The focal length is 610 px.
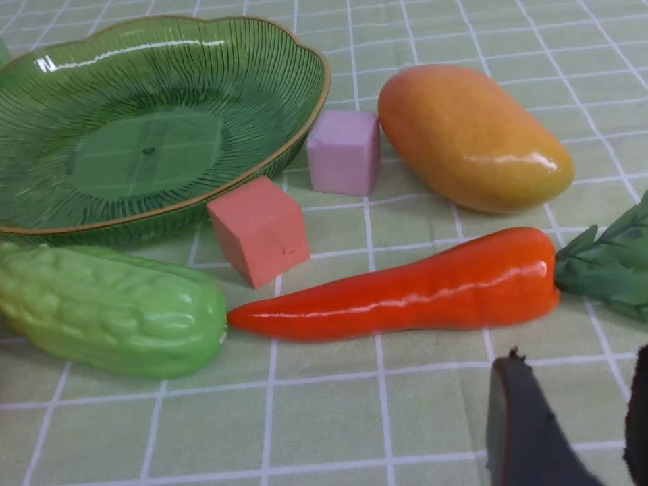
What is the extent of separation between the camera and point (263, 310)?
0.270 meters

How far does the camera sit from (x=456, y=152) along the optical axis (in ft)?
0.997

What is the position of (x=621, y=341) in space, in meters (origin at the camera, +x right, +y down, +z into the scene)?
(0.127, 0.042, 0.258)

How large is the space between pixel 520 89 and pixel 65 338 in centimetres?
32.4

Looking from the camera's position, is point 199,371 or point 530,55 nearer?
point 199,371

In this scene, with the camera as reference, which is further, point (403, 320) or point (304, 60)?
point (304, 60)

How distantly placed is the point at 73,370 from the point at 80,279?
0.051m

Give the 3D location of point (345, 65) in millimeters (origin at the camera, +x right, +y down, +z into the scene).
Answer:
(17, -137, 475)

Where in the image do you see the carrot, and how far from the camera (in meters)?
(409, 287), 0.259 meters

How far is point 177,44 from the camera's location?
1.528 ft

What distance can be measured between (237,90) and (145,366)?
0.846 feet

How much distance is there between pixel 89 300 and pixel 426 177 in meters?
0.179

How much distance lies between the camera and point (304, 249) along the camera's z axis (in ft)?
1.028

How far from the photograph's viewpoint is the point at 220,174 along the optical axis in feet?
1.261

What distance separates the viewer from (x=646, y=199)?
0.255m

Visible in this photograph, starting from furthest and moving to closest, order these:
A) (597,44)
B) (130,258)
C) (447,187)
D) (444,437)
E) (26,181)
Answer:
1. (597,44)
2. (26,181)
3. (447,187)
4. (130,258)
5. (444,437)

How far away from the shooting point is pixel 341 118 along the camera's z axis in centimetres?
35.2

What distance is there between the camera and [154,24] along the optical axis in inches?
18.42
